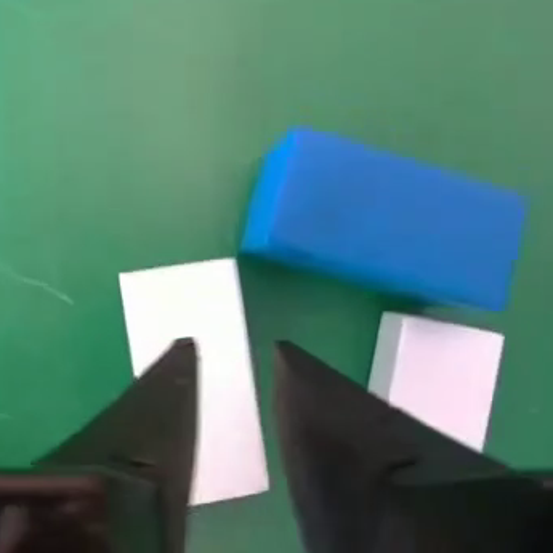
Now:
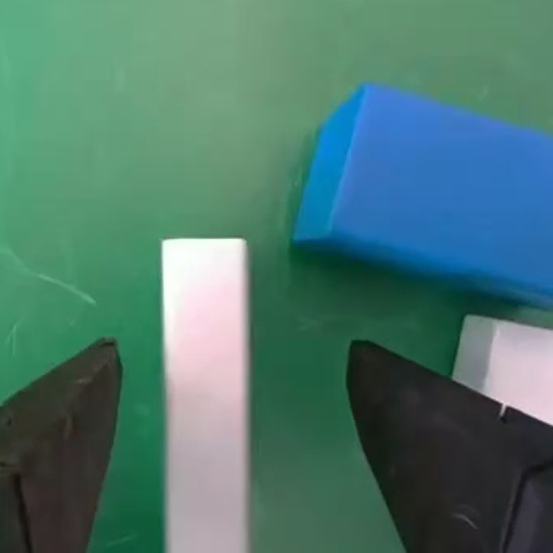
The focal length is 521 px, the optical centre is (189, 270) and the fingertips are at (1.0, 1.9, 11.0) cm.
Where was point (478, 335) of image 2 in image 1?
[391, 328]
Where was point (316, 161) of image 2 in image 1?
[259, 185]
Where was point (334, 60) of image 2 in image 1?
[274, 100]
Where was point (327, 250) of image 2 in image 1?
[269, 260]
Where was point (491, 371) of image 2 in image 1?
[399, 355]
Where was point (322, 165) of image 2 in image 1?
[264, 189]
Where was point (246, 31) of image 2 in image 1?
[200, 75]
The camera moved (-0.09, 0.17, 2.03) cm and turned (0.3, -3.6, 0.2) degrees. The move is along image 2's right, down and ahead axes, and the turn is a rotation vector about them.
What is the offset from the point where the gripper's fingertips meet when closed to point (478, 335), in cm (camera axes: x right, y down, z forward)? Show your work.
Same point in image 1: (391, 328)
Lens distortion: small
Without the rotation = (391, 328) rotated by (-0.3, 3.6, -0.2) degrees = (430, 332)
Disparity in x = 430 - 478 = -48 px
Pixels from centre = 430 - 189 = 241 px
Depth = (focal length × move right - pixels from centre × move ahead) / disparity = (521 × (-0.09) - 241 × 2.03) / (-48) = (-46.89 - 489.23) / (-48) = -536.12 / (-48) = 11.2 cm
Right of the camera = (x - centre x) × depth / focal length = (478 - 189) × 11.2 / 521 = 6.2 cm
Down from the camera = (y - centre y) × depth / focal length = (335 - 270) × 11.2 / 521 = 1.4 cm
From the fingertips = (right, down, depth) - fingertips = (6.2, 1.4, 11.2) - (1.0, 1.9, 11.0) = (5.2, -0.5, 0.2) cm
Is that point where the fingertips would close? no
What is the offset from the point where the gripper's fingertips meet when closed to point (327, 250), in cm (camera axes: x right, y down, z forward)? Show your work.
Same point in image 1: (269, 260)
Lens distortion: small
Without the rotation = (269, 260) rotated by (-0.3, 3.6, -0.2) degrees = (303, 262)
Disparity in x = 303 - 327 = -24 px
Pixels from centre = 303 - 189 = 114 px
Depth = (focal length × move right - pixels from centre × move ahead) / disparity = (521 × (-0.09) - 114 × 2.03) / (-24) = (-46.89 - 231.42) / (-24) = -278.31 / (-24) = 11.6 cm
Right of the camera = (x - centre x) × depth / focal length = (327 - 189) × 11.6 / 521 = 3.1 cm
Down from the camera = (y - centre y) × depth / focal length = (250 - 270) × 11.6 / 521 = -0.4 cm
From the fingertips = (right, down, depth) - fingertips = (3.1, -0.4, 11.6) - (1.0, 1.9, 11.0) = (2.1, -2.3, 0.6) cm
Is that point where the fingertips would close? no
